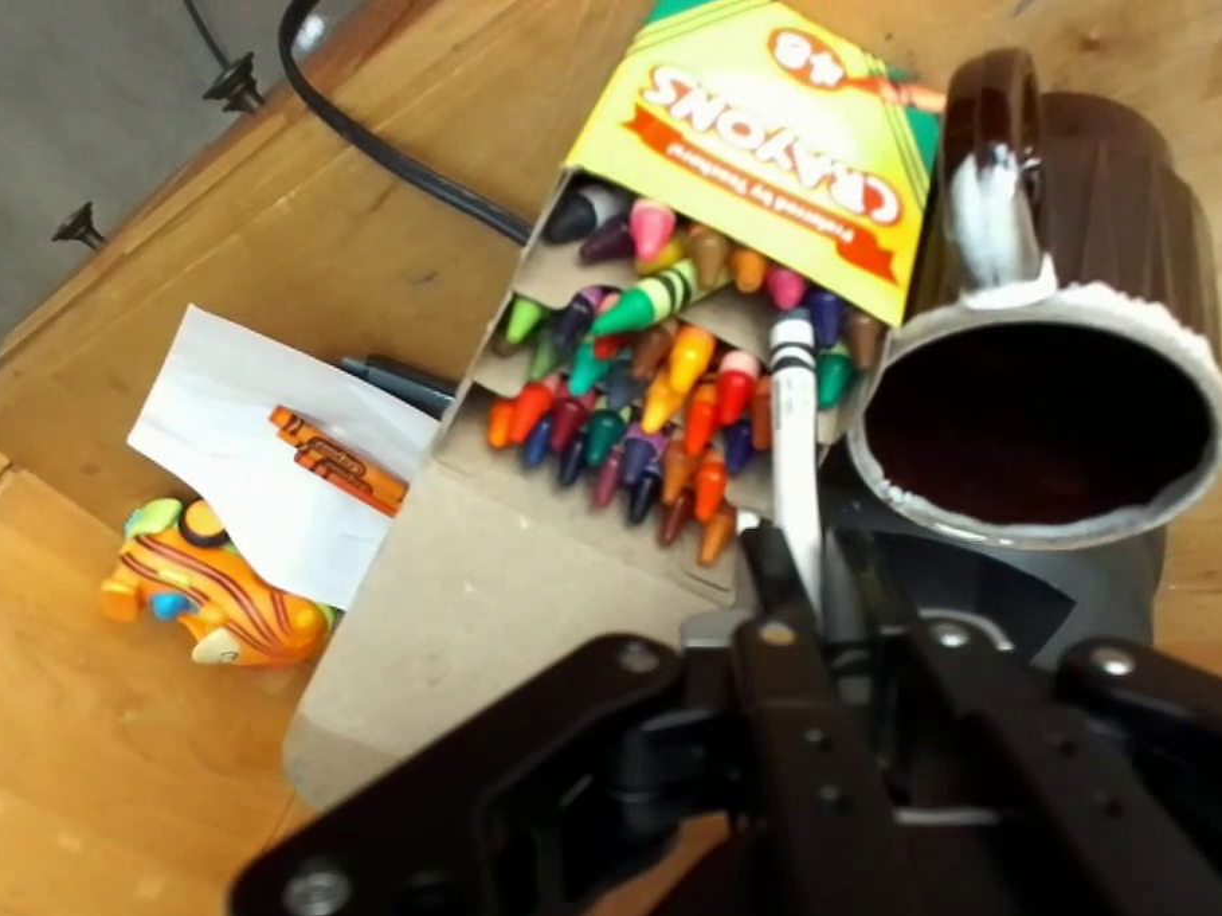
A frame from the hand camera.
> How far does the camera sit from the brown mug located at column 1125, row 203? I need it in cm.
It's about 19.7 centimeters away.
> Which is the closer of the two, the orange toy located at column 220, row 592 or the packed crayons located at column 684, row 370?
The packed crayons is nearer.
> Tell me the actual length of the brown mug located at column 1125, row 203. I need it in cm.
around 10.2 centimeters
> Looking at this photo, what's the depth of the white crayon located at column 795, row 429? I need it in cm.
About 18.8 centimeters.
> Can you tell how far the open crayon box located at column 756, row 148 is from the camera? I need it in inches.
That's 8.1 inches.
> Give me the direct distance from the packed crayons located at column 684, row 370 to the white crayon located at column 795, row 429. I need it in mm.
Roughly 26 millimeters in a straight line.
